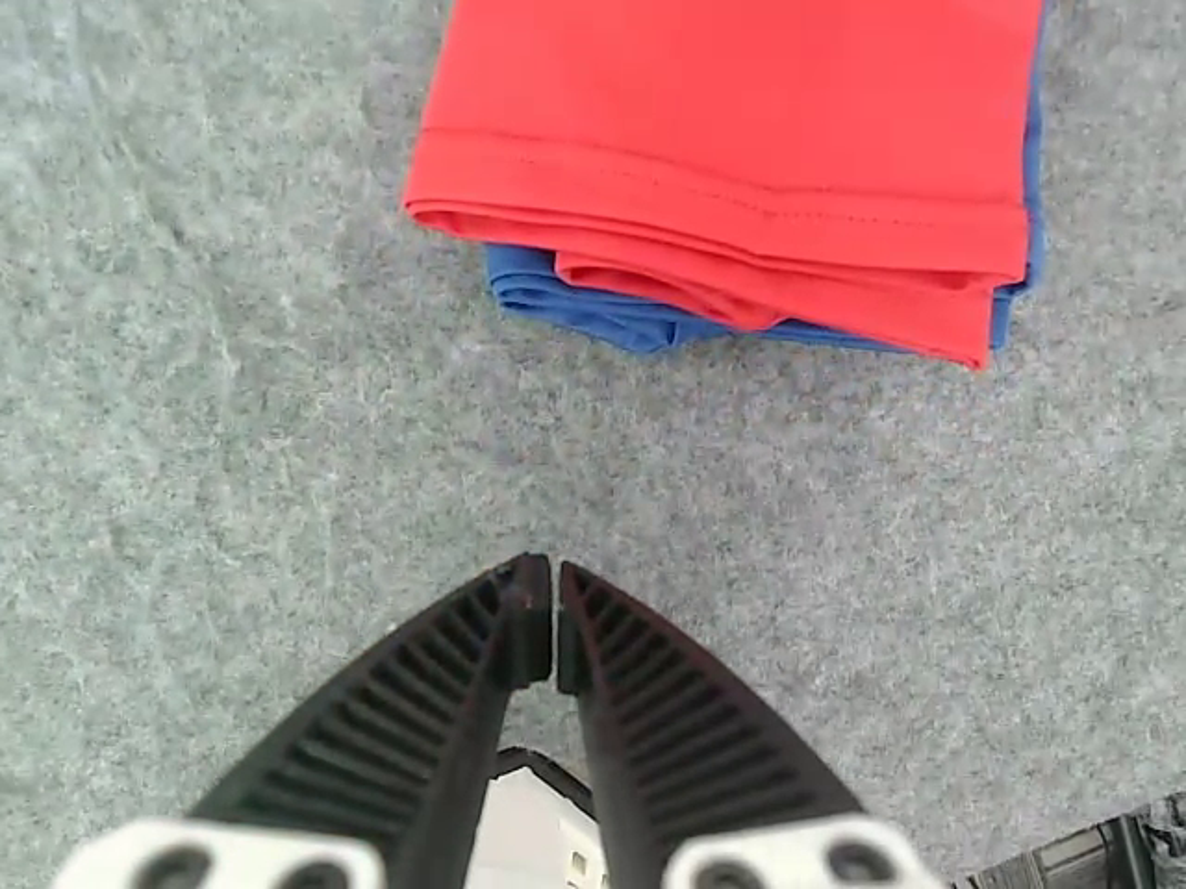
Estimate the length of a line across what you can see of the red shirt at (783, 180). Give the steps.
Actual size ≈ 14.6 cm
Edges: (406, 178), (1036, 183)
Size in pixels = √((1036 − 406)² + (183 − 178)²) = 630 px
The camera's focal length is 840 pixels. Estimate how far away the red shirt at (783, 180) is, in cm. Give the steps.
Depth = focal length × actual size / size in pixels = 840 × 14.6 / 630 = 19.5 cm
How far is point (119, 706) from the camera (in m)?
0.24
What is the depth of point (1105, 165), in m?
0.25
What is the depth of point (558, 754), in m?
0.25
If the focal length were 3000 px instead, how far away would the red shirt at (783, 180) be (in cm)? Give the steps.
Depth = focal length × actual size / size in pixels = 3000 × 14.6 / 630 = 69.5 cm
